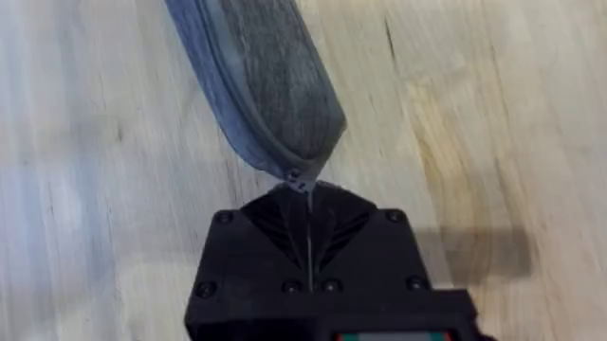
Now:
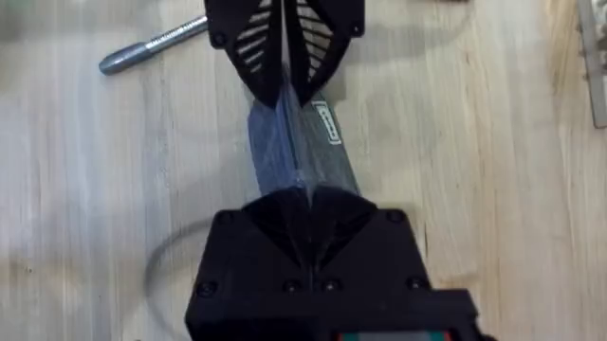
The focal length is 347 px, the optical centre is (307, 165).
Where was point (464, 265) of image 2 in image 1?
[446, 61]
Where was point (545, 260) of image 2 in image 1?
[560, 37]
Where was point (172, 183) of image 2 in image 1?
[87, 29]
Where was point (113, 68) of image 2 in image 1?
out of view
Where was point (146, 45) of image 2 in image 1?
out of view
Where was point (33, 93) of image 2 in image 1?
out of view
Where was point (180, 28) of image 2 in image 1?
out of view
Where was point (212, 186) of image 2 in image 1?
[130, 23]
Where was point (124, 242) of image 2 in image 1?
[44, 101]
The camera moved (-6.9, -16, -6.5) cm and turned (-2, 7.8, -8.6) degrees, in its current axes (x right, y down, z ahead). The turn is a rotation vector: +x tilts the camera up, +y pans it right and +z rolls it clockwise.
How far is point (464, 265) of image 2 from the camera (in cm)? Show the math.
Same point in image 1: (446, 61)
Lens distortion: small
With the camera's turn undone = (446, 61) rotated by (2, -7.8, 8.6) degrees = (409, 71)
Disparity in y = 71 - 265 = -194 px
Pixels from centre = 71 - 165 = -94 px
Depth = (focal length · move down - pixels from centre · move ahead) / disparity = (347 · (-16) - (-94) · (-6.5)) / (-194) = (-5552 - 611) / (-194) = -6163 / (-194) = 31.8 cm
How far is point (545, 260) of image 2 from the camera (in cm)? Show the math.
Same point in image 1: (560, 37)
Lens distortion: small
With the camera's turn undone = (560, 37) rotated by (2, -7.8, 8.6) degrees = (512, 68)
Disparity in y = 68 - 260 = -192 px
Pixels from centre = 68 - 165 = -97 px
Depth = (focal length · move down - pixels from centre · move ahead) / disparity = (347 · (-16) - (-97) · (-6.5)) / (-192) = (-5552 - 630.5) / (-192) = -6182.5 / (-192) = 32.2 cm
